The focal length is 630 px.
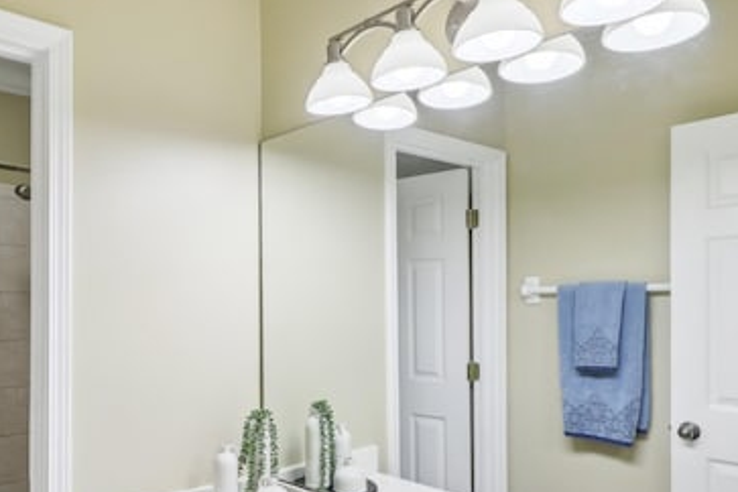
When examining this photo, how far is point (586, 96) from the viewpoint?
1.32 m

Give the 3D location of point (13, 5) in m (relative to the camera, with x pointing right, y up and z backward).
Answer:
(-0.83, 0.57, -1.42)

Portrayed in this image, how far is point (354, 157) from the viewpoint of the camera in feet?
5.71

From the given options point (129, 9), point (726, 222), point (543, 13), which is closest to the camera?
point (726, 222)

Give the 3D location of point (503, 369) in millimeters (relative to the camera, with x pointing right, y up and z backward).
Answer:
(276, -264, -1379)

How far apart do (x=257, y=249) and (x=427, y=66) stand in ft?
2.45

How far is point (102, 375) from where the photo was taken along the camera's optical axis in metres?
1.49

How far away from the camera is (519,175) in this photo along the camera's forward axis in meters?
1.39

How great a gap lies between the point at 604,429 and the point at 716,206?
436 mm

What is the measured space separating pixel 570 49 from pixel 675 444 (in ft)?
2.45

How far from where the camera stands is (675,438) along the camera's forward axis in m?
1.16

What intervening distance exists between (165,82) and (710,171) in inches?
49.9

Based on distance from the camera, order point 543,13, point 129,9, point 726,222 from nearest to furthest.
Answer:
point 726,222 < point 543,13 < point 129,9

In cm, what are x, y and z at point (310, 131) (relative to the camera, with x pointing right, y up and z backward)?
(-17, 32, -180)

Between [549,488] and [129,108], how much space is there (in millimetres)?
1332

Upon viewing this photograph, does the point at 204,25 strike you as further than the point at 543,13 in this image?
Yes

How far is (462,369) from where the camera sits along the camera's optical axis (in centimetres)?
146

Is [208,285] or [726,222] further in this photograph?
[208,285]

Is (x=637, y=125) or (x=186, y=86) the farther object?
(x=186, y=86)

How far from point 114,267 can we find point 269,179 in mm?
549

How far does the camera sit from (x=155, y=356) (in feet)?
5.23

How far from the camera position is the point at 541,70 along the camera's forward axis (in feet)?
4.45

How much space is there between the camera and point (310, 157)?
1.82 meters
